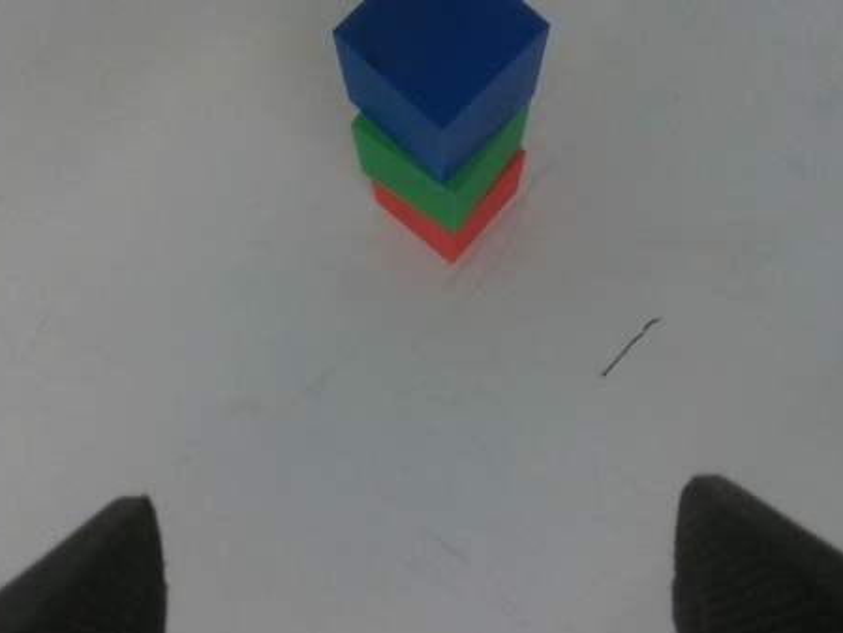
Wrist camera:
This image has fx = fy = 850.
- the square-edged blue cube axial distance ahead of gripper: 18.8cm
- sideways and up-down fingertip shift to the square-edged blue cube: right 1.0cm, up 5.4cm
